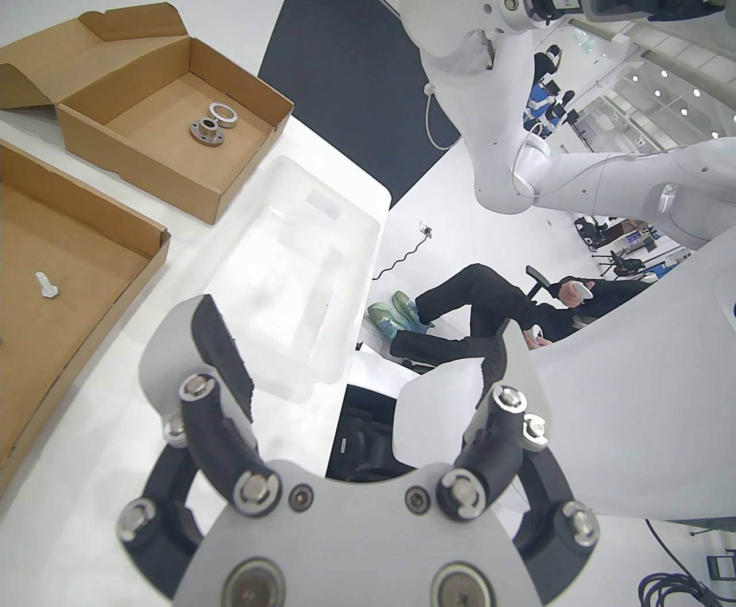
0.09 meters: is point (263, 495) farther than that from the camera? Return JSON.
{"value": false}

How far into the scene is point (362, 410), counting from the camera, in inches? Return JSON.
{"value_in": 35.6}

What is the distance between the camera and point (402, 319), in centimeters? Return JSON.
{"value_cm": 148.3}

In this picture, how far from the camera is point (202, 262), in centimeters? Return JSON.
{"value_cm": 37.7}

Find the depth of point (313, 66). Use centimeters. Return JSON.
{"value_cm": 94.0}

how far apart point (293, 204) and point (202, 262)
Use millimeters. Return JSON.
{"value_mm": 185}

